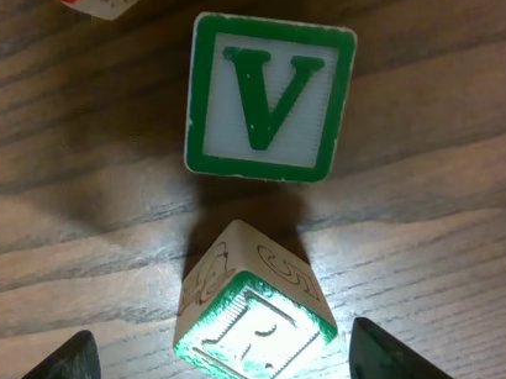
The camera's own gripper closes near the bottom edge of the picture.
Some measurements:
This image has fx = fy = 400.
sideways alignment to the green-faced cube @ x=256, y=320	0.4 inches to the right
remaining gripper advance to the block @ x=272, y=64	0.3 inches
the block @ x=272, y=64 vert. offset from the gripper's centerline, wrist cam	2.6 inches up
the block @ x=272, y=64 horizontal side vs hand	right
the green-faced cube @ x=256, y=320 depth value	3.7 inches
